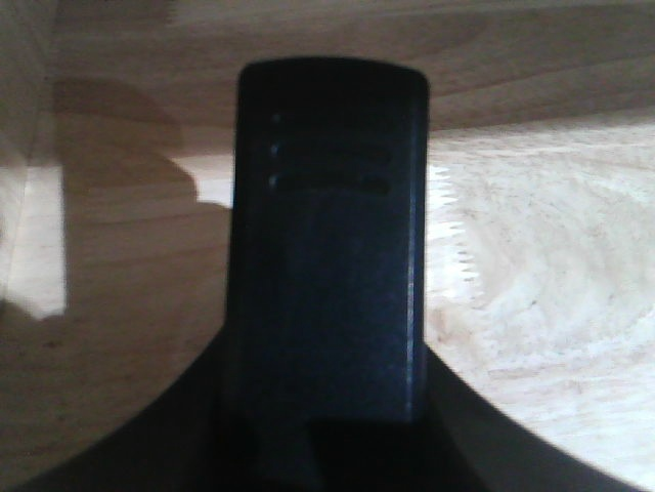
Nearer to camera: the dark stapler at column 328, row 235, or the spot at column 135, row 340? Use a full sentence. The dark stapler at column 328, row 235 and the spot at column 135, row 340 differ in depth, and the closer of them is the dark stapler at column 328, row 235.
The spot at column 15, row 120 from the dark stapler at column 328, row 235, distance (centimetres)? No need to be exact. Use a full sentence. In the real scene, the spot at column 15, row 120 and the dark stapler at column 328, row 235 are separated by 14 centimetres, point to point.
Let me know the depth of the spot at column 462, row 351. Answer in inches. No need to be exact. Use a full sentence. In this image, the depth of the spot at column 462, row 351 is roughly 6 inches.
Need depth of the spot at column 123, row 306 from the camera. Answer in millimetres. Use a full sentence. In camera coordinates, the spot at column 123, row 306 has a depth of 146 millimetres.
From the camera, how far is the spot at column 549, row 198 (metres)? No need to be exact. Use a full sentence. Along the camera's viewing axis, the spot at column 549, row 198 is 0.17 metres out.
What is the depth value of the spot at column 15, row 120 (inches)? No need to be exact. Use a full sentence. The estimated depth of the spot at column 15, row 120 from the camera is 7 inches.
